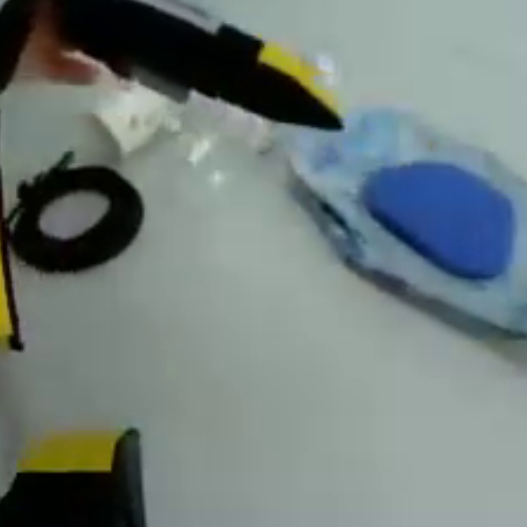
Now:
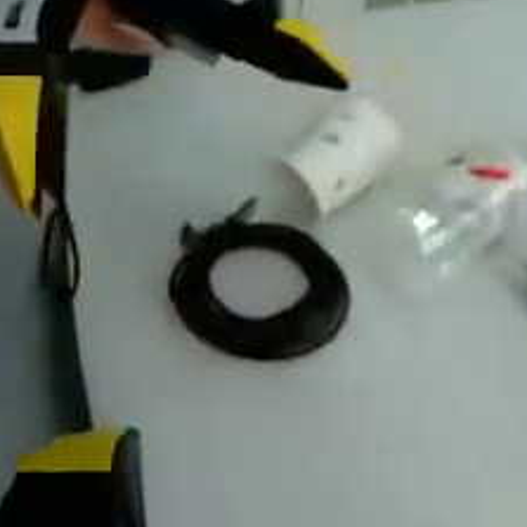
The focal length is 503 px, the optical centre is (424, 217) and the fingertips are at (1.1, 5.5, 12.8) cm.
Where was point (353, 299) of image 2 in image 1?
[145, 215]
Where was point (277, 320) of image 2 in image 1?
[84, 238]
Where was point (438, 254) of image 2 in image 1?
[207, 161]
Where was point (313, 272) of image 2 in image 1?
[116, 199]
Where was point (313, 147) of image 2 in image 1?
[112, 97]
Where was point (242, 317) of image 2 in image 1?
[58, 241]
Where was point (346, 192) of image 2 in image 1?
[142, 132]
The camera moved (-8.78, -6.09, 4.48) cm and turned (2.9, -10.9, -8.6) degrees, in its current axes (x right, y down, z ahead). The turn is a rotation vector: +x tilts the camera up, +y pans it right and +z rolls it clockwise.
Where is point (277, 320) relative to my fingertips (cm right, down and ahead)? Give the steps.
In image 1: (84, 238)
Lens distortion: too large to triangulate
Estimated depth: about 27.6 cm
Right of the camera: about -8.4 cm
Down from the camera: about 5.9 cm
Offset = (right, down, depth) - fingertips = (-8.4, 5.9, 27.6) - (1.1, 5.5, 12.8) = (-9.5, 0.4, 14.8) cm
Is that point where the fingertips would close? no
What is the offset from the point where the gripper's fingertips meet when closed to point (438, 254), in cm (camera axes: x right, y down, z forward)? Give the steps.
In image 1: (207, 161)
Lens distortion: too large to triangulate
Estimated depth: about 30.0 cm
Right of the camera = (x - centre x) * depth / focal length = (438 - 424) * 30.0 / 503 = 0.8 cm
Down from the camera = (y - centre y) * depth / focal length = (254 - 217) * 30.0 / 503 = 2.2 cm
Offset = (right, down, depth) - fingertips = (0.8, 2.2, 30.0) - (1.1, 5.5, 12.8) = (-0.3, -3.3, 17.2) cm
Is that point where the fingertips would close? no
